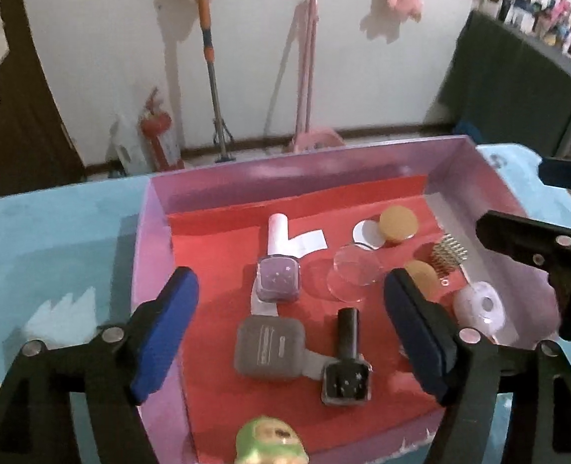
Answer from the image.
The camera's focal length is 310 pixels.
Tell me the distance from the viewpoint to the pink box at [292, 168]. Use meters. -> 0.254
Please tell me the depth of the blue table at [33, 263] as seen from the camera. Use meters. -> 0.246
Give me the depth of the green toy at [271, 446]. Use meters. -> 0.145
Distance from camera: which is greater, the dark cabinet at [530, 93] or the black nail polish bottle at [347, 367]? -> dark cabinet
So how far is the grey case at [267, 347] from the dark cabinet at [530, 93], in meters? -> 1.252
